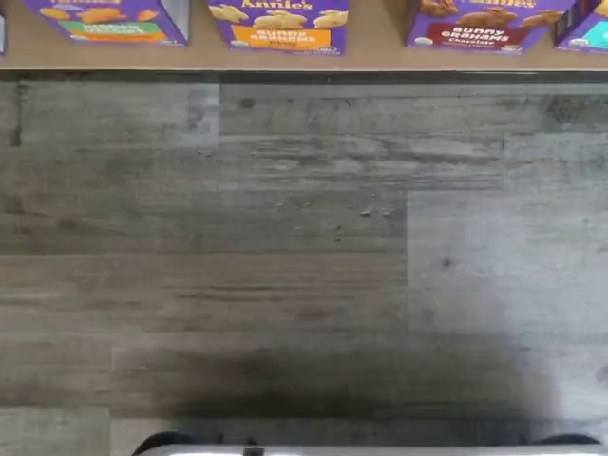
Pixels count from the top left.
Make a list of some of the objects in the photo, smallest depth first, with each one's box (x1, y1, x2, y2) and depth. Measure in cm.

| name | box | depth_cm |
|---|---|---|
| purple snack box | [207, 0, 349, 55] | 59.2 |
| purple snack box | [408, 0, 574, 55] | 59.7 |

